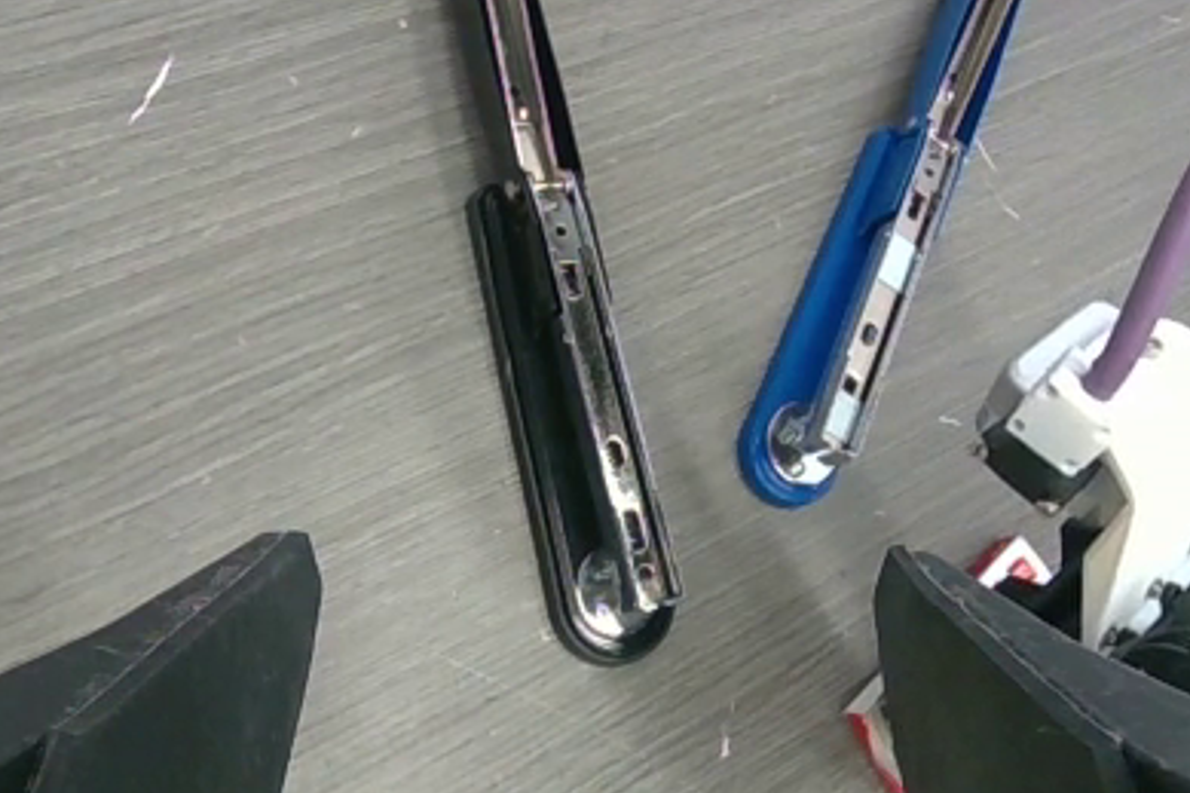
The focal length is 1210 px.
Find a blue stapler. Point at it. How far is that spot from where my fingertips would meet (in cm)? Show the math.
Where the fingertips would meet: pixel (591, 561), depth ≈ 14.9 cm
Blue stapler: pixel (809, 417), depth ≈ 40.1 cm
Ahead = object depth − fingertip depth = 40.1 − 14.9 = 25.2 cm
Right of the fingertips ≈ 6.9 cm
Down from the fingertips ≈ -1.9 cm
Straight-line distance = √(ahead² + right² + down²) = √(25.2² + 6.9² + (-1.9)²) = 26.2 cm
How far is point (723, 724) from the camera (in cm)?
39.3
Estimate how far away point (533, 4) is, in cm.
38.3
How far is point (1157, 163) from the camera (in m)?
0.52
